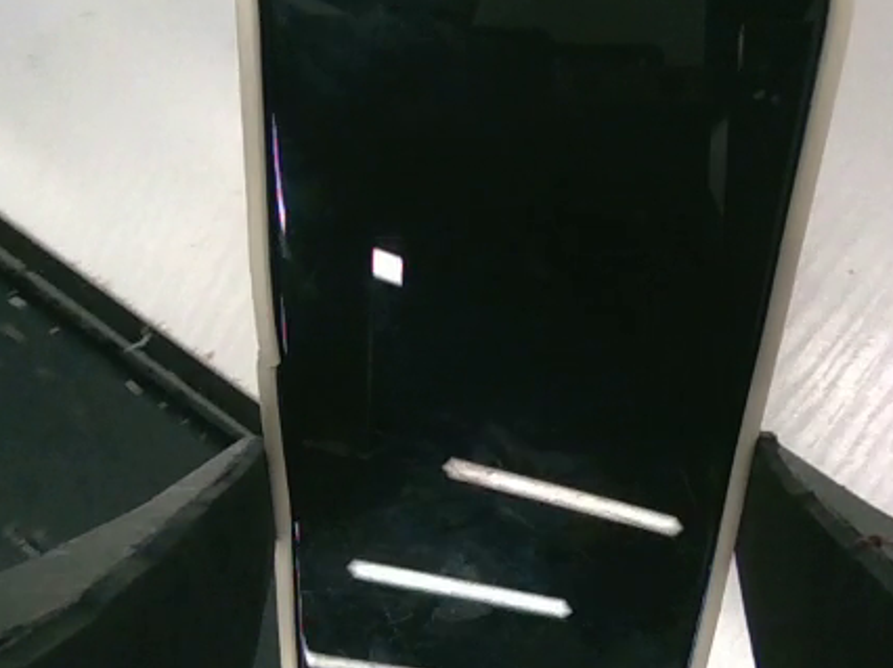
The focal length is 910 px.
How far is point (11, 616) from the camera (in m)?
0.08
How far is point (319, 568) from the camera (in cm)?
14.6
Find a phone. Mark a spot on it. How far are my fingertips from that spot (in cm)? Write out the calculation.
Where the fingertips would meet: at (511, 456), depth ≈ 14.9 cm
Phone: at (546, 30), depth ≈ 10.7 cm
Forward = object depth - fingertip depth = 10.7 - 14.9 = -4.2 cm
Right of the fingertips ≈ 0.4 cm
Down from the fingertips ≈ -5.5 cm
Total distance = √(forward² + right² + down²) = √((-4.2)² + 0.4² + (-5.5)²) = 6.9 cm
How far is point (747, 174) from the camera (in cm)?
11.3
